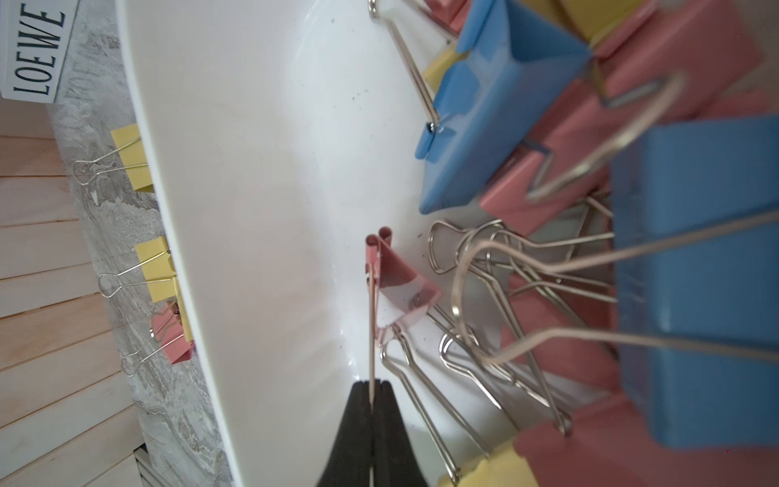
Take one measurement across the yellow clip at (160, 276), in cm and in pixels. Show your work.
Physical size ≈ 4.9 cm
Edges: (149, 241), (168, 297)
Size in the image = sqrt((168 - 149)^2 + (297 - 241)^2) = 59 px
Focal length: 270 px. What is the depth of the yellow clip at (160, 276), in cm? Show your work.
Depth = focal length * physical size / size in the image = 270 * 4.9 / 59 = 22.4 cm
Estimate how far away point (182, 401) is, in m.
0.307
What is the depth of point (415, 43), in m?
0.096
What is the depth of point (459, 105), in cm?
7.0
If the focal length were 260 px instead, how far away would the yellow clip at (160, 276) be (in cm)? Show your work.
Depth = focal length * physical size / size in the image = 260 * 4.9 / 59 = 21.6 cm
